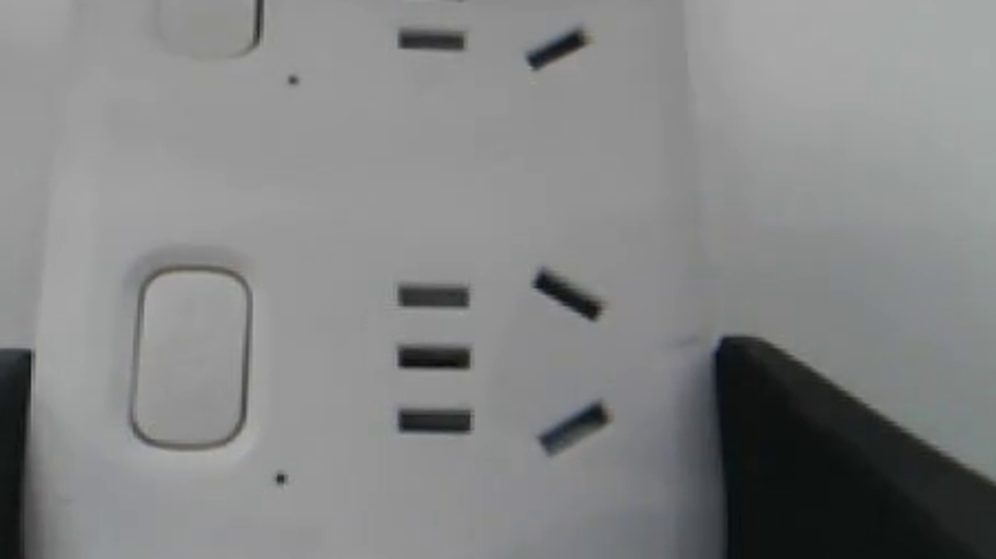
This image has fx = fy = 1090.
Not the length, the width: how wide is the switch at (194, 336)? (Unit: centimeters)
Probably around 1.1 cm.
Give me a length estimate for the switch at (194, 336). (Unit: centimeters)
Looks like 1.7 cm.
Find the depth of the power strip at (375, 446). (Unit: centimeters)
About 10.4 cm from the camera.
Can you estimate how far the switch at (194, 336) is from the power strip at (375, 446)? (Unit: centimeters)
roughly 2.0 cm
